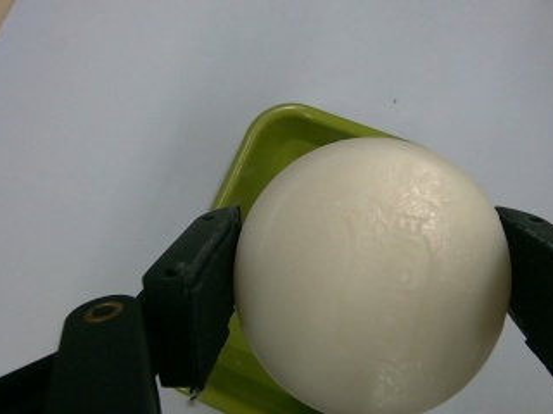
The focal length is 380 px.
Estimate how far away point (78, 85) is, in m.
0.217
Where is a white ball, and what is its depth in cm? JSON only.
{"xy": [372, 287], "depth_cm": 7.5}
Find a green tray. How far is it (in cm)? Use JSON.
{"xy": [294, 128], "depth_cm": 18.0}
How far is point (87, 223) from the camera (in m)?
0.200
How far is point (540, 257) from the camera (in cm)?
7.8
